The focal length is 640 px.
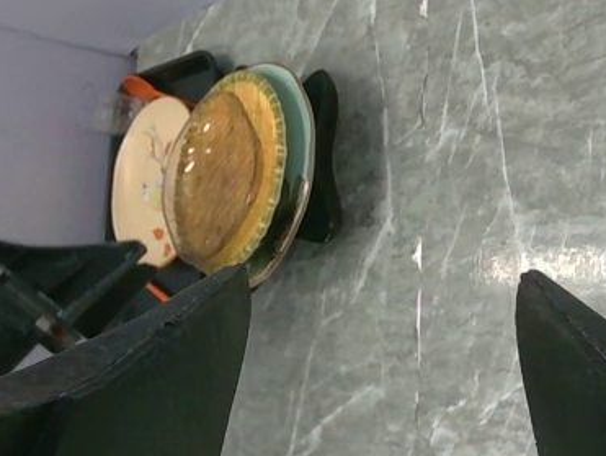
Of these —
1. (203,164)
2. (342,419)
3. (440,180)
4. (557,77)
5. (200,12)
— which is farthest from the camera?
(200,12)

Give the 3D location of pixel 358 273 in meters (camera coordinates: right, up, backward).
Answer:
(0.047, -0.038, -0.533)

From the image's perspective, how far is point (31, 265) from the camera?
531 millimetres

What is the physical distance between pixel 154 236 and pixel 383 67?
377 mm

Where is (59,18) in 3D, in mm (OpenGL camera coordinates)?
(-295, 257, -826)

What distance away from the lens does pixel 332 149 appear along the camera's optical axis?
56.1 centimetres

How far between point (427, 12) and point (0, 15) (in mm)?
568

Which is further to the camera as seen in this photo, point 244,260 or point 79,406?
point 244,260

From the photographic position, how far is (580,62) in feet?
1.274

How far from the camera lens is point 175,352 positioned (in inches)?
4.21

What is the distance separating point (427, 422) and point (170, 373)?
396 millimetres

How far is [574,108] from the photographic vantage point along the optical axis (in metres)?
0.390

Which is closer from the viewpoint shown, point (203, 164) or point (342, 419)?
point (342, 419)

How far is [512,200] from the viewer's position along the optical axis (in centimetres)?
42.2

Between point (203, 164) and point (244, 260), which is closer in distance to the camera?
point (244, 260)

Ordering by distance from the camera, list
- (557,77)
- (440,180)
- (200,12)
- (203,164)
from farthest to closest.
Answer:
(200,12) → (203,164) → (440,180) → (557,77)

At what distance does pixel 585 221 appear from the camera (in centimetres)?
38.0

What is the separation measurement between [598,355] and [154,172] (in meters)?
0.750

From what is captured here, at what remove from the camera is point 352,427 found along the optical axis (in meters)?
0.527

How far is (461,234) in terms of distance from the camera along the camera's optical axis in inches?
17.86

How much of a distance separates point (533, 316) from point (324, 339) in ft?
1.460

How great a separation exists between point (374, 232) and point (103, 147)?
1.699 feet

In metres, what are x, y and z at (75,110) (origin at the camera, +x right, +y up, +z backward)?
(-0.294, 0.156, -0.889)
